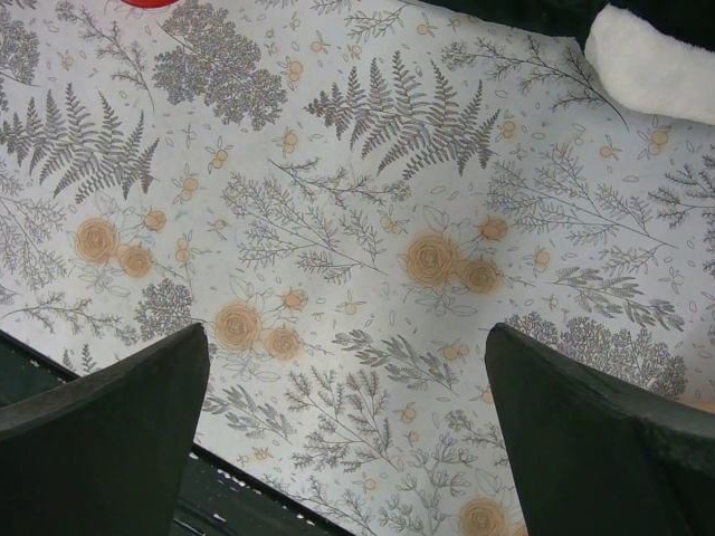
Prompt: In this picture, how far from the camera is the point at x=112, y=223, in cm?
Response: Somewhere near 41.8 centimetres.

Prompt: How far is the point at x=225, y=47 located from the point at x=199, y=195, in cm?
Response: Roughly 12.8 centimetres.

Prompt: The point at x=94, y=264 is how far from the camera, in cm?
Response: 41.9 centimetres, roughly.

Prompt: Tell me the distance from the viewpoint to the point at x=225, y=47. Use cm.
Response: That's 40.9 centimetres.

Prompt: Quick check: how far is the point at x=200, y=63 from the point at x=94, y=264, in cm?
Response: Roughly 19.8 centimetres.

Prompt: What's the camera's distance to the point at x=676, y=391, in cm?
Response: I'd say 38.6 centimetres.

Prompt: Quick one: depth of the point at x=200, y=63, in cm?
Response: It's roughly 41.1 centimetres from the lens.

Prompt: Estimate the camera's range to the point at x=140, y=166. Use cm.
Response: Approximately 41.6 centimetres.

